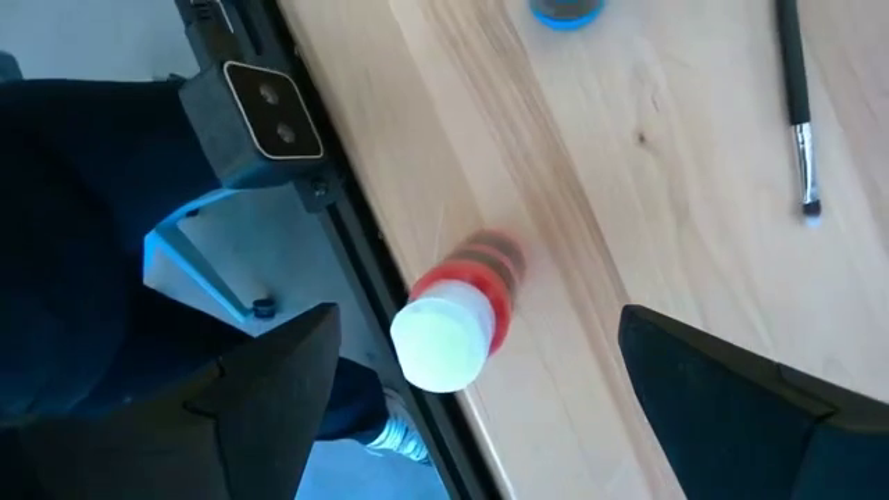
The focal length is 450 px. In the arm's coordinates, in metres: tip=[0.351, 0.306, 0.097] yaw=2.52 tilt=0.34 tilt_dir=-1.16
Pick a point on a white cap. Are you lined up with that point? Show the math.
White cap: pixel (442, 325)
Spot straight below the gripper: (510, 282)
Gap right in the image ~ -0.013 m
Gap up in the image ~ -0.004 m
Image right, in the arm's axes = (cos(yaw), sin(yaw)) = (cos(2.52), sin(2.52)) = (-0.813, 0.582)
Image up, in the arm's axes = (-sin(yaw), cos(yaw)) = (-0.582, -0.813)
Move = gap right * image right + gap up * image up = -0.013 * (-0.813, 0.582) + (-0.004) * (-0.582, -0.813) = (0.013, -0.004) m
Goal = tip + move = (0.351, 0.306) + (0.013, -0.004) = (0.364, 0.302) m
Length of the move = sqrt(0.013**2 + (-0.004)**2) = 0.014 m
Lined up (within 0.02 m)? 0.014 < 0.02, so yes
